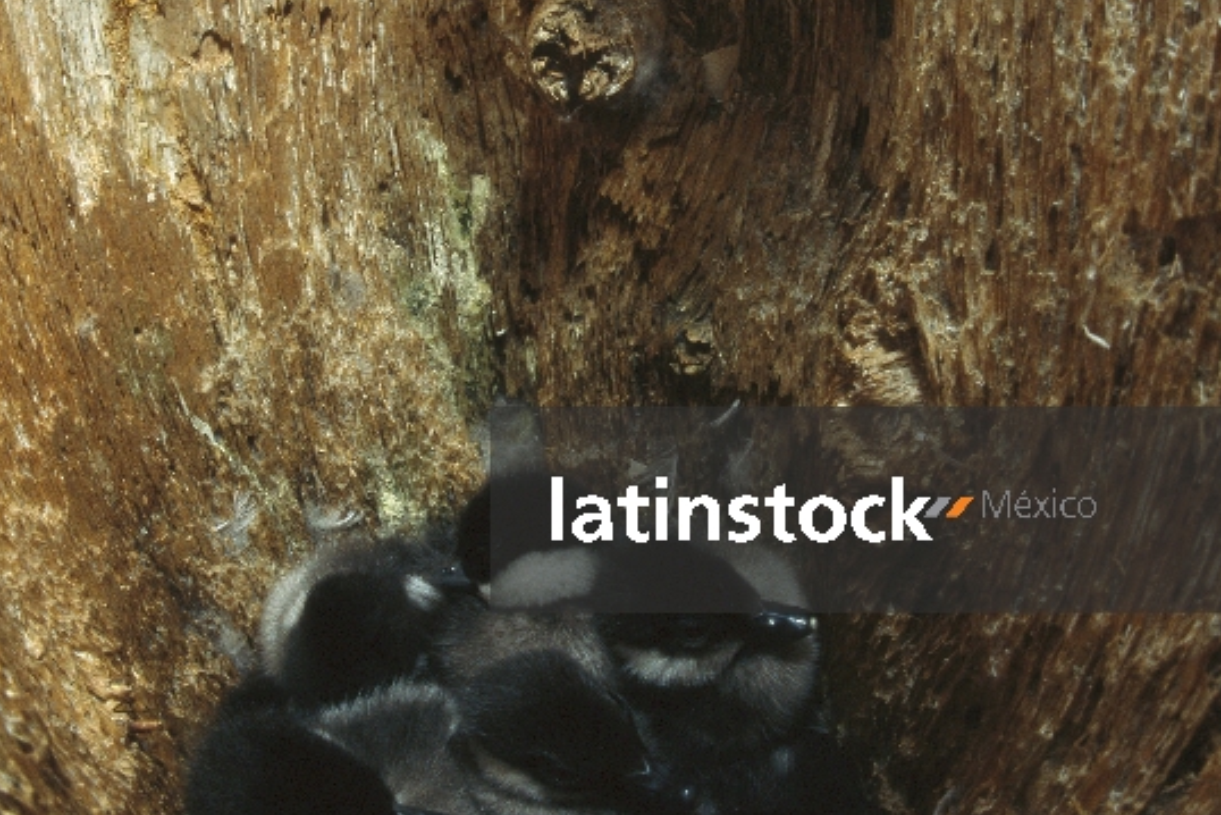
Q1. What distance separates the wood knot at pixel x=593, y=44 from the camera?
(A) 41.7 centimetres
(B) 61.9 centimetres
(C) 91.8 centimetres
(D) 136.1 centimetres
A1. (A) 41.7 centimetres

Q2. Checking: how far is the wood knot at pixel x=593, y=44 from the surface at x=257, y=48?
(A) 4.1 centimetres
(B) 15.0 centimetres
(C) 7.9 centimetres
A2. (C) 7.9 centimetres

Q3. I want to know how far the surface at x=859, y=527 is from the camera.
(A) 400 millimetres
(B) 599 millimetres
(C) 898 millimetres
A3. (A) 400 millimetres

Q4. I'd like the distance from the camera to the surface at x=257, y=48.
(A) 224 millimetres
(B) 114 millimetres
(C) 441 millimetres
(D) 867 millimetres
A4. (C) 441 millimetres

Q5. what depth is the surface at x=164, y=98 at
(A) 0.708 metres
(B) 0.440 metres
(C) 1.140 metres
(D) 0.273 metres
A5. (B) 0.440 metres

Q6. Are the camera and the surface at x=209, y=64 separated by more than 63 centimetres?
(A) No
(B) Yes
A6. (A) No

